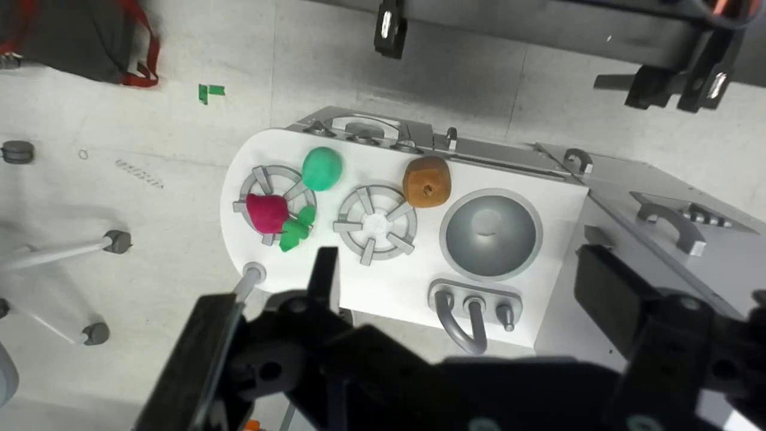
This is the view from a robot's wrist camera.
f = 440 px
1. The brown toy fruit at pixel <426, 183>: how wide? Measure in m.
0.076m.
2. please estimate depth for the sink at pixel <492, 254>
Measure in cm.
73.5cm.
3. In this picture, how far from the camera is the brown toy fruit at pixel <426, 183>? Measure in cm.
64.6cm.
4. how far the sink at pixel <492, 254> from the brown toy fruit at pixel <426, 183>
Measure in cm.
18.6cm.
